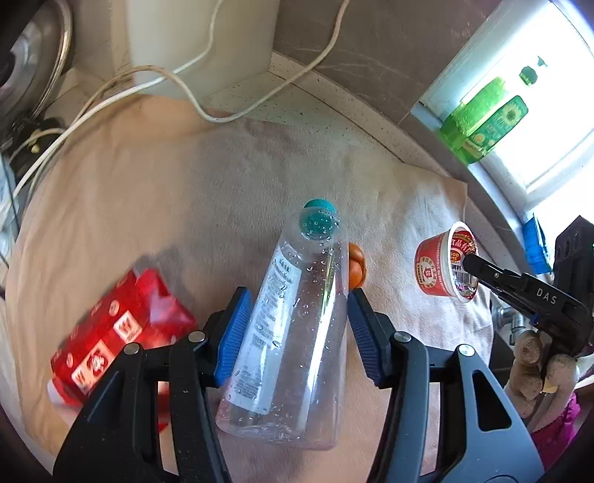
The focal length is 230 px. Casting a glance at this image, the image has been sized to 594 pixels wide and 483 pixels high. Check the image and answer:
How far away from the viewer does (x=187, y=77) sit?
0.756 feet

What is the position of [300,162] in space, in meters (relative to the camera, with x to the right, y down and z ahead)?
(0.003, -0.089, 0.273)

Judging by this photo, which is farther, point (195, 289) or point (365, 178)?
point (365, 178)

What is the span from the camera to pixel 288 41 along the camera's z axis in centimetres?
31.5

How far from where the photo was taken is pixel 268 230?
0.226m

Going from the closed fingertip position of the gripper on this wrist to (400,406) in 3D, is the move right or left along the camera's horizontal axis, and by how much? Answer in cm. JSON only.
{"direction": "right", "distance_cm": 2.8}

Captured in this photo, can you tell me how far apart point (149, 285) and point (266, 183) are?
0.528ft

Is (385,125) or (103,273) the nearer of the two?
(103,273)

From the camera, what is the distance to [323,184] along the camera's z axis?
27.2 centimetres

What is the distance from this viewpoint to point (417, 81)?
272 mm

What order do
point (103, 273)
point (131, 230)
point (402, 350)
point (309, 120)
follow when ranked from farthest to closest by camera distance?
point (309, 120), point (131, 230), point (103, 273), point (402, 350)

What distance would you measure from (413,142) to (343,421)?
0.421 metres

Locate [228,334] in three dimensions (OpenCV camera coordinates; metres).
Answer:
(-0.026, 0.038, 0.079)

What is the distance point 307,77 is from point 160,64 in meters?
0.268

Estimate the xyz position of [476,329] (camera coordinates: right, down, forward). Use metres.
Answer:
(0.275, 0.146, 0.251)

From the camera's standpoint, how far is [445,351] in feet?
0.217

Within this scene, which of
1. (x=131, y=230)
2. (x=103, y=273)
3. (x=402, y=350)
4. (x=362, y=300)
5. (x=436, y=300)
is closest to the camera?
(x=402, y=350)

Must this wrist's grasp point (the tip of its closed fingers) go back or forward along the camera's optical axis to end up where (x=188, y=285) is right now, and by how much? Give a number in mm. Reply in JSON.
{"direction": "forward", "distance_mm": 49}

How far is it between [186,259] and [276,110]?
0.271 m

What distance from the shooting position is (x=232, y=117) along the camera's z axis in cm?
24.5

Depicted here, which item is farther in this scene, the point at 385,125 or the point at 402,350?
the point at 385,125

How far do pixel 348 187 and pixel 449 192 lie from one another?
22.3 cm

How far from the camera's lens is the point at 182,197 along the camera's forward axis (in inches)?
8.22

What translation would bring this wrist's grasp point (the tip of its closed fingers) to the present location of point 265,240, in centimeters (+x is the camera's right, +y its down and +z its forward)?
(-3.1, -3.0, 9.0)

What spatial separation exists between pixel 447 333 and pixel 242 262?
0.872 ft

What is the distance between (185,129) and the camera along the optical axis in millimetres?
234

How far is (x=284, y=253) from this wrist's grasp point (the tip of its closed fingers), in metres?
0.025
